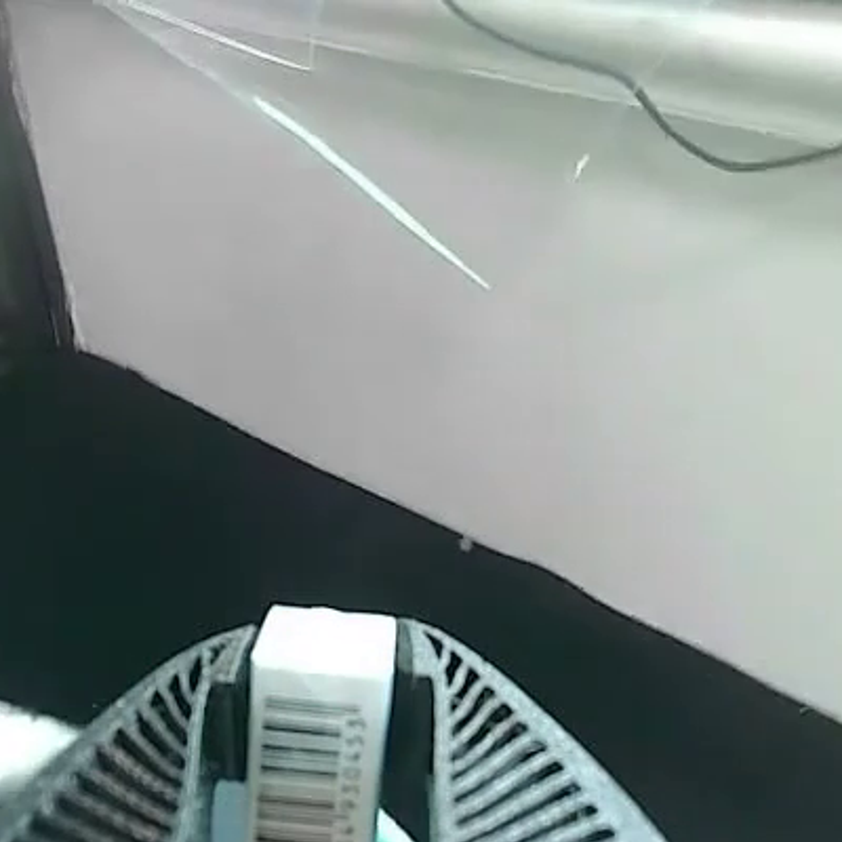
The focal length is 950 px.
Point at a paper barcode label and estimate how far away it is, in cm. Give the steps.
Position in the image: (323, 664)
Edges: (249, 807), (375, 816)
Span in pixels = √((375 - 249)² + (816 - 807)²) = 126 px
Real span ≈ 1.6 cm
Depth = focal length × real span / span in pixels = 950 × 1.6 / 126 = 12.1 cm
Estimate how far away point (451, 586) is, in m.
0.488
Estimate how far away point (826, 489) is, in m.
0.361
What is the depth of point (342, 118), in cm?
41.8
